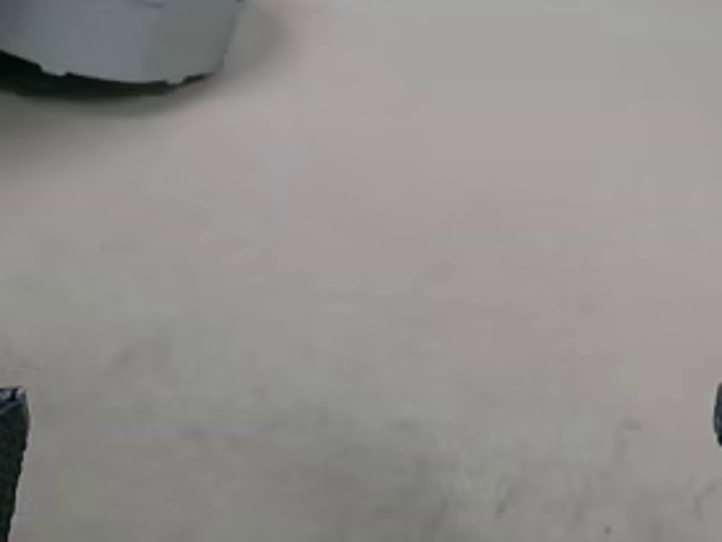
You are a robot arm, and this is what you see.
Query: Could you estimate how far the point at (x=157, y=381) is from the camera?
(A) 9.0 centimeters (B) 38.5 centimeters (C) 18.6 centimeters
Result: (C)
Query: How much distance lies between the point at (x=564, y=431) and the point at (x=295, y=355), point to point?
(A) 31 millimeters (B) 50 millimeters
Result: (B)
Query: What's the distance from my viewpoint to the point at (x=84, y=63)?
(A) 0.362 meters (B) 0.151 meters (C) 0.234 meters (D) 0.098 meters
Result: (C)
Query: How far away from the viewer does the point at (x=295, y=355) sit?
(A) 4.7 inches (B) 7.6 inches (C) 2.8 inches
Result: (B)
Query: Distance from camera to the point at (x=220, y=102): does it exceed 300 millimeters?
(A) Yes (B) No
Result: (B)
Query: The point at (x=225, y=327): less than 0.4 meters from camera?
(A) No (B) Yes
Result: (B)
